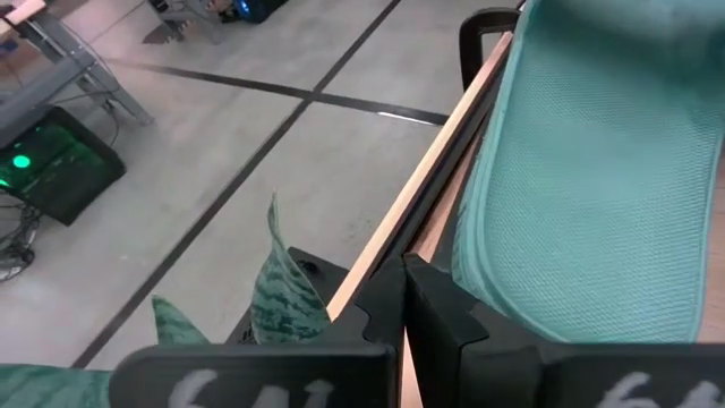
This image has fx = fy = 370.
1. I want to know how far the surface at <318, 93> is from the camera. In m, please.
2.13 m
2. In this image, is the surface at <62, 54> over 0.9 m away from the camera? Answer yes or no.
Yes
3. Please verify whether the lens is less than 3.9 m from the surface at <125, 93>. Answer yes or no.
Yes
4. Find the depth of the surface at <28, 99>. In m, please.
1.95 m
5. how far away is the surface at <493, 226> from the camera in this shot
In m, please.
0.13 m
6. What's the camera's distance to the surface at <415, 20>? In m, please.
2.29 m
7. What distance is the surface at <418, 86> from the camera at? In m, please.
1.90 m
